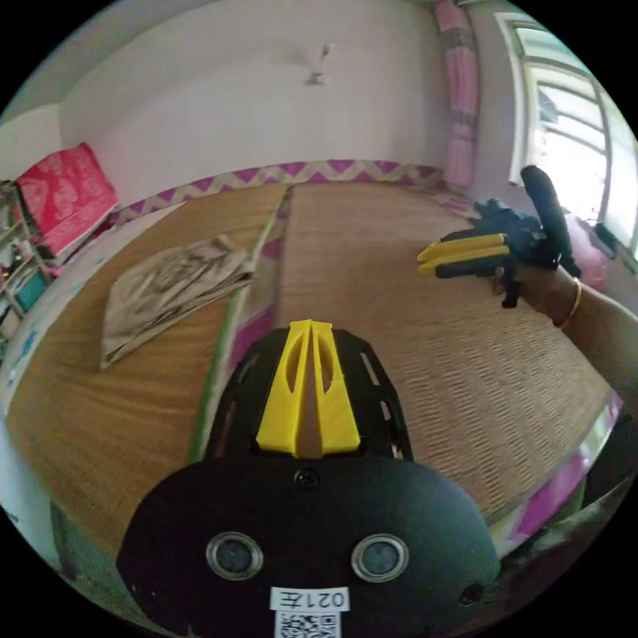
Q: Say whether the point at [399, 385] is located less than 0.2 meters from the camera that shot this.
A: no
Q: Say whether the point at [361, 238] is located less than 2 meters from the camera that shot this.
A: yes
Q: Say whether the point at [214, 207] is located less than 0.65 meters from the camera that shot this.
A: no
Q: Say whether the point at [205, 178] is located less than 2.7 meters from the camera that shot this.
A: yes
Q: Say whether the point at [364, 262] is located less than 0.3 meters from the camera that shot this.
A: no
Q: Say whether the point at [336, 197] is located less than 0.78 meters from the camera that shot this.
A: no
